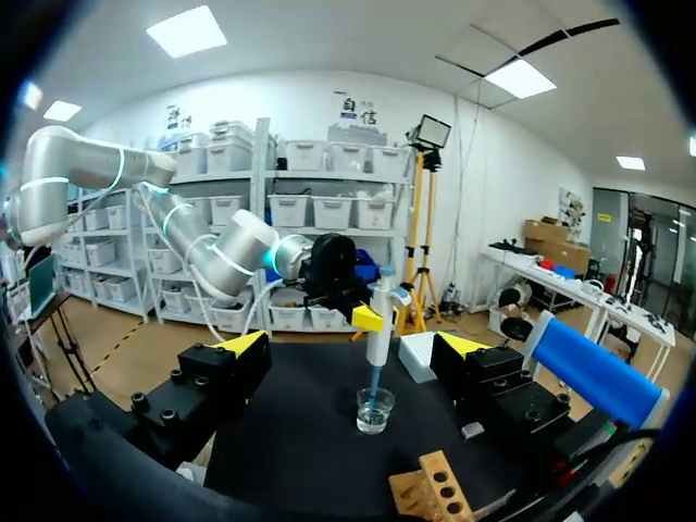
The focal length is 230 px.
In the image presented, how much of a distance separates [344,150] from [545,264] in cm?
201.1

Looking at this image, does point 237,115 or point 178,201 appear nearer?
point 178,201

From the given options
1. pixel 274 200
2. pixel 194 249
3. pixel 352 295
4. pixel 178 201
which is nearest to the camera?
pixel 352 295

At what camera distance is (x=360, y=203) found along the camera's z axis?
1630 mm

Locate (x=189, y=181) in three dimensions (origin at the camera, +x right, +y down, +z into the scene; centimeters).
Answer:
(-130.8, -58.6, 143.6)

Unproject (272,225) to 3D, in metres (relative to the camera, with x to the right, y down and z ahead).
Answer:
(-0.602, -0.213, 1.641)

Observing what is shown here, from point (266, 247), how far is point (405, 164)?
1551mm

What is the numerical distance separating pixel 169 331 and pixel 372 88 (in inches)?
125.20

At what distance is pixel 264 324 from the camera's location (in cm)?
175.6

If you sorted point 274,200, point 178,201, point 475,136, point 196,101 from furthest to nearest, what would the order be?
point 475,136 → point 196,101 → point 274,200 → point 178,201

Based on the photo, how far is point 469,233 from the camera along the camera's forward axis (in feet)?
8.078

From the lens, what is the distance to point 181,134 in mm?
1706

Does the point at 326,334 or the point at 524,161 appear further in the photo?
the point at 524,161

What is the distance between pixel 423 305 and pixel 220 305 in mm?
2061

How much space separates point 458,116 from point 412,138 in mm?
1357

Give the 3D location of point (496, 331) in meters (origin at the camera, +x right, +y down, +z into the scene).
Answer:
(1.494, 0.802, 1.953)

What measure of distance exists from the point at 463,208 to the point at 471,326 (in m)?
1.332

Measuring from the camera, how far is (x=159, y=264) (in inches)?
59.25

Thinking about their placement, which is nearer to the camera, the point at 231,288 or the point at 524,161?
the point at 231,288

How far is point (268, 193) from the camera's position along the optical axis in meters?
1.876

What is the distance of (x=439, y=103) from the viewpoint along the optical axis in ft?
6.890

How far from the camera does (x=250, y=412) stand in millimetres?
350

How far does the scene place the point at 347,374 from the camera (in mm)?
509
